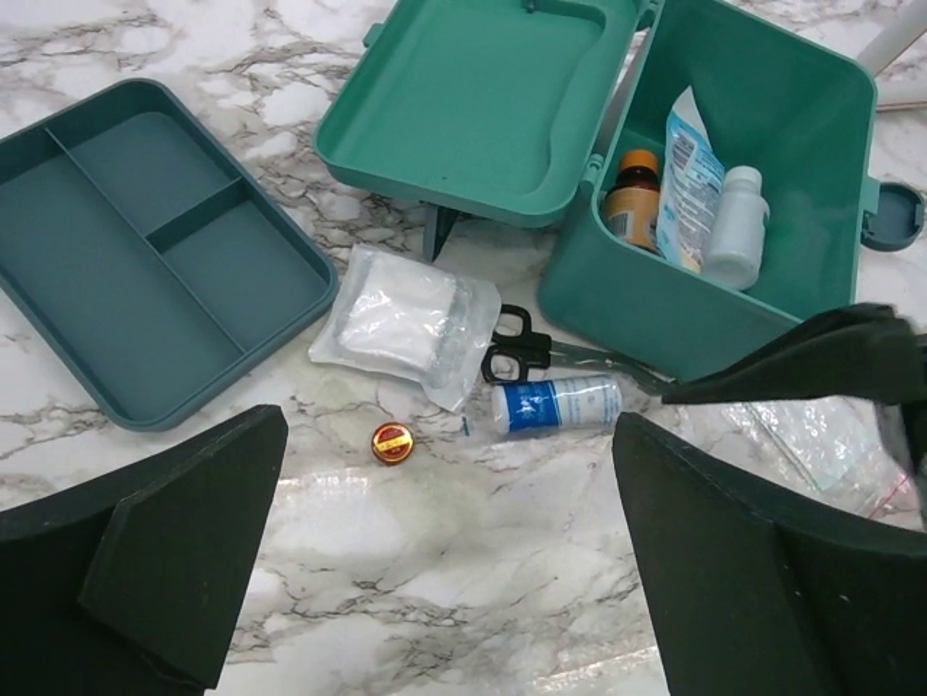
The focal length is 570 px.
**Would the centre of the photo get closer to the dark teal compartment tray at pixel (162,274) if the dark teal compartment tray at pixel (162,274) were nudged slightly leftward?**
No.

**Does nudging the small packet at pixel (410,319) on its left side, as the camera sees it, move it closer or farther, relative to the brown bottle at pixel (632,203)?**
Closer.

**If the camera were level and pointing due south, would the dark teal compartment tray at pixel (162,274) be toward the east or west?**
East.

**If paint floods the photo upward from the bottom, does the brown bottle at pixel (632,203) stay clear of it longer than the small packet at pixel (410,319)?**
Yes.

